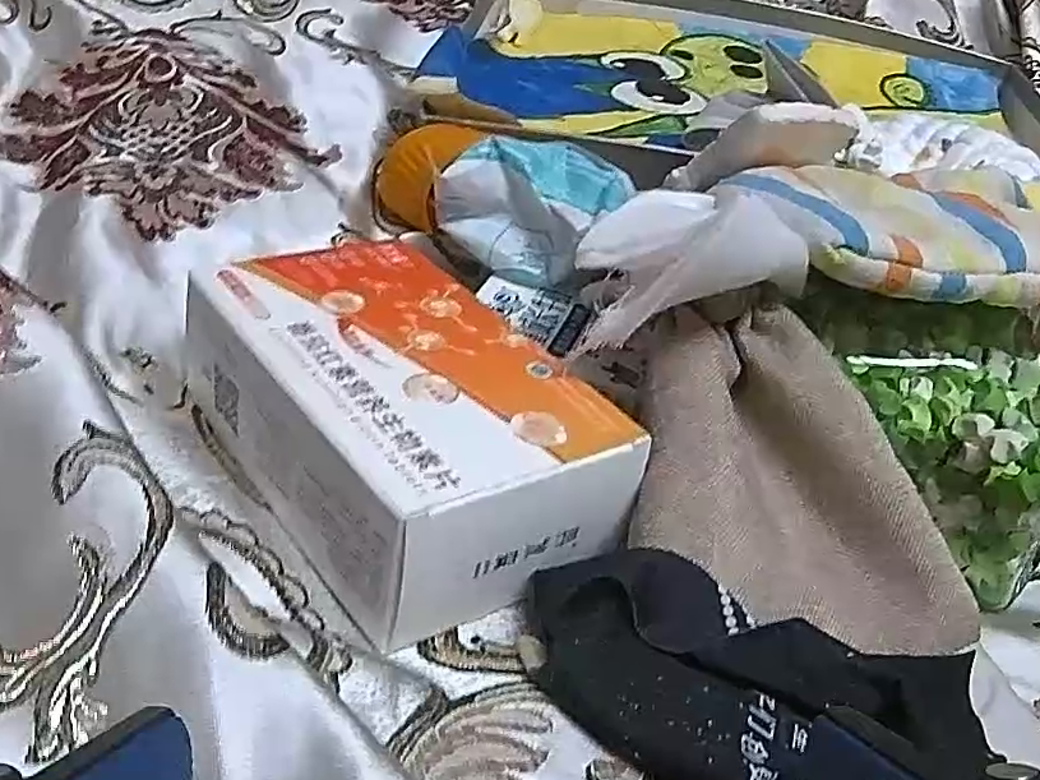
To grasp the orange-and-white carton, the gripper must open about 8 cm.
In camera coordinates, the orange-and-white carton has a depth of 22 cm.
